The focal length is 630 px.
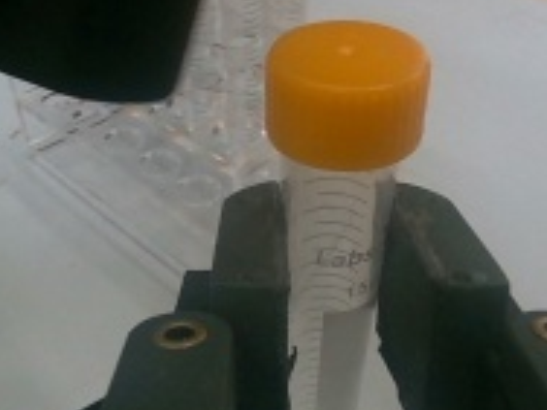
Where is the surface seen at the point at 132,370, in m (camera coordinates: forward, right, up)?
(0.063, -0.014, -0.017)

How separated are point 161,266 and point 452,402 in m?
0.197

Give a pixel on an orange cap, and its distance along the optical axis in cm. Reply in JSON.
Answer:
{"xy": [347, 71], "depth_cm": 6.9}

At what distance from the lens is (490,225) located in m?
0.280

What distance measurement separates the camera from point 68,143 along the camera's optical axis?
0.324 meters

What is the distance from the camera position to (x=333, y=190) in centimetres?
7.5

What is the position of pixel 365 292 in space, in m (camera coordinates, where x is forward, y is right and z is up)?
(0.088, 0.013, -0.012)

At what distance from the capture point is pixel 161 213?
28.4 cm

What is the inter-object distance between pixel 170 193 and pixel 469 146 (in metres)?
0.154

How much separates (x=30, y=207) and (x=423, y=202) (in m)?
0.240

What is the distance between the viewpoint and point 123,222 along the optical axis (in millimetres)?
280

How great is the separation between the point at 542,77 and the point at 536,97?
0.025 m

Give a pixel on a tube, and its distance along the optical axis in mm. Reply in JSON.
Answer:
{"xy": [333, 318], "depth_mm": 90}

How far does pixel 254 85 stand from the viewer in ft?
0.788

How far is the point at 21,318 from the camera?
0.789ft

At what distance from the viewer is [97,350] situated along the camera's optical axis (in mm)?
229

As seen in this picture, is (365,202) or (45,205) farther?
(45,205)

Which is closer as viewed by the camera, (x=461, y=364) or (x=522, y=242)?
(x=461, y=364)

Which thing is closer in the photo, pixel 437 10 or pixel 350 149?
pixel 350 149
